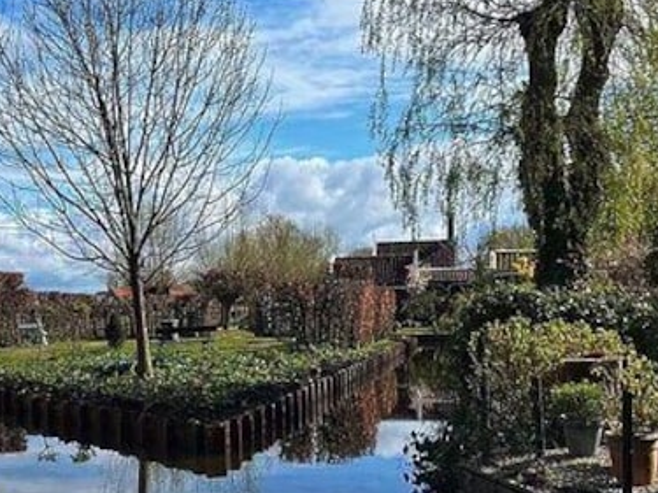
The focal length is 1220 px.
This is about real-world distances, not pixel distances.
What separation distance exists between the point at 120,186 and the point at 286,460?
17.3 feet

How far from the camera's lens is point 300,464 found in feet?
46.7

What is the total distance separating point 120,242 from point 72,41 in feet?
9.86

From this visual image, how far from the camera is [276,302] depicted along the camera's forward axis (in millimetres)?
33228

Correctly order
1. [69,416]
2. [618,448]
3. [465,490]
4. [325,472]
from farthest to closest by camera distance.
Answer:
[69,416] > [325,472] > [465,490] > [618,448]

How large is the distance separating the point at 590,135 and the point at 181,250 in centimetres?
667

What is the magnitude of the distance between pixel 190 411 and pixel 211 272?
24.5 m

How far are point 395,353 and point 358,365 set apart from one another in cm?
562

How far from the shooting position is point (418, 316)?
136 feet

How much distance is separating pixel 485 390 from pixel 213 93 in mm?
8149

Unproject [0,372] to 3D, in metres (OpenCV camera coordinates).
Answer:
(-5.66, 2.18, 20.67)

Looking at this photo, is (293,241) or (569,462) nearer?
(569,462)

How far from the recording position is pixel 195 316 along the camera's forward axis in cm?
3810

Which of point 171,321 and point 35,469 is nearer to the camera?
point 35,469

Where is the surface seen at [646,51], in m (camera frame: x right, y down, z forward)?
(3.77, -2.33, 15.22)

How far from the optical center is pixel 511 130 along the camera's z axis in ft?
50.9

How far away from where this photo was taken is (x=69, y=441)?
16.5m

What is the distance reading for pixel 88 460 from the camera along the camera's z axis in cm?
1435

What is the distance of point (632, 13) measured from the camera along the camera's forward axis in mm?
15265

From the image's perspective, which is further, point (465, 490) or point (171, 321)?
point (171, 321)

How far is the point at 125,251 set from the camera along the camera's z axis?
701 inches

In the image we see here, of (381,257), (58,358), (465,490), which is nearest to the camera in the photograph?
(465,490)

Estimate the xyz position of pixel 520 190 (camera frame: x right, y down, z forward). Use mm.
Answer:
(2371, -697, 15685)
